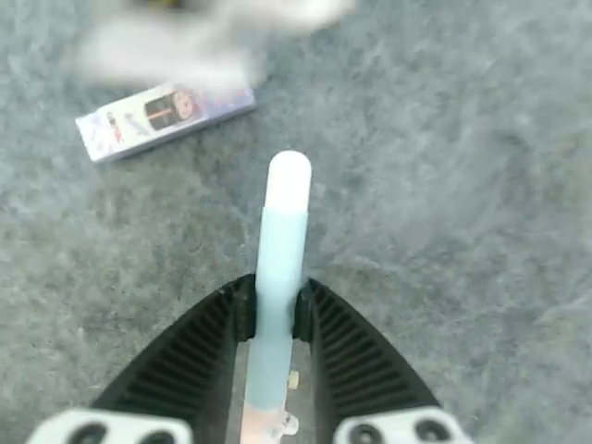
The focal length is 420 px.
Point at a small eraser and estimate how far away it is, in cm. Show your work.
Position in the image: (159, 115)
Endpoints: (157, 87), (174, 138)
Size in the image = √((174 − 157)² + (138 − 87)²) = 54 px
Physical size ≈ 2.0 cm
Distance from the camera = focal length × physical size / size in the image = 420 × 2.0 / 54 = 15.6 cm
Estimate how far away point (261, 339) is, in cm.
13.3
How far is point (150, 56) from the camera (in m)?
0.16
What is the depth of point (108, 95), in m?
0.16
